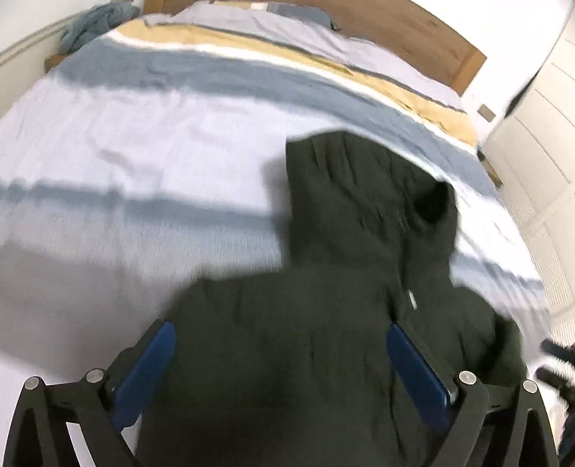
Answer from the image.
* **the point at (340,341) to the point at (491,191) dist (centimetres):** 93
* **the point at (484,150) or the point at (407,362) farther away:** point at (484,150)
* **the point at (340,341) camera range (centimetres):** 23
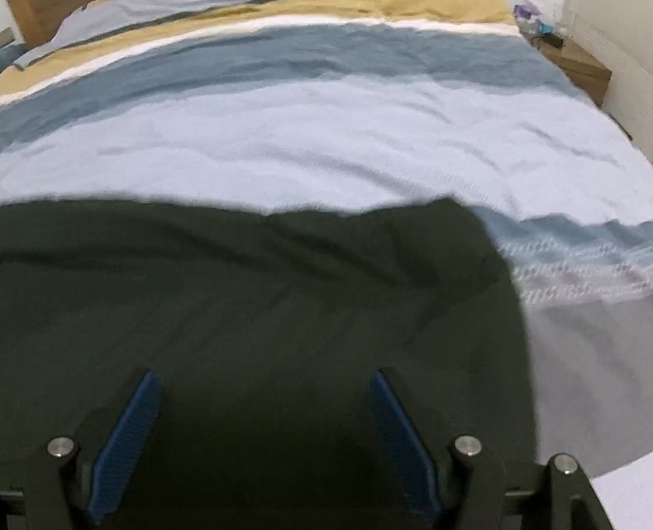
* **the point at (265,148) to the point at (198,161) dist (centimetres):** 8
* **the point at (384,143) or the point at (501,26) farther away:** point at (501,26)
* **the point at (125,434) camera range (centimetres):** 7
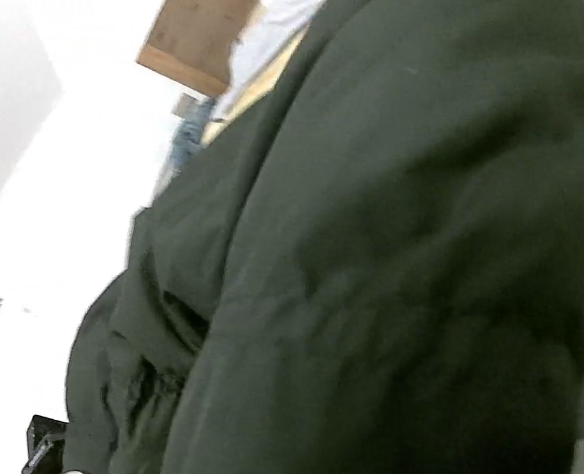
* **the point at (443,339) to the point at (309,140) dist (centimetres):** 5
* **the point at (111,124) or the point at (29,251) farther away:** point at (111,124)
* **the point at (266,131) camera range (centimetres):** 11
